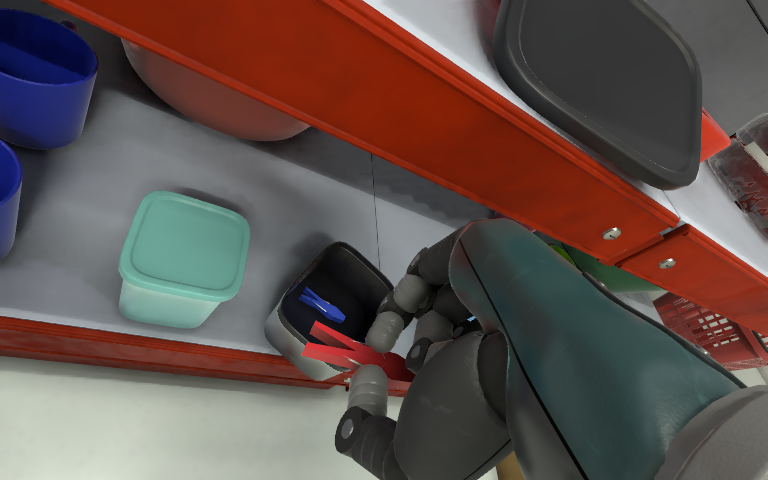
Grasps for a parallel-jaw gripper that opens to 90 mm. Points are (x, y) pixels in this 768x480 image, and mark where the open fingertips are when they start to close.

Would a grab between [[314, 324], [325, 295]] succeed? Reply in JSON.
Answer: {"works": true}

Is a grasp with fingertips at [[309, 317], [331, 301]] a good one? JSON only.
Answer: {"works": true}

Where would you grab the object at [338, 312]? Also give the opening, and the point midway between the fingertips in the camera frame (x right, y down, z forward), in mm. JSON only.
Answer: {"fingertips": [[314, 321], [325, 297]], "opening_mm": 35, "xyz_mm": [-71, 77, 435]}

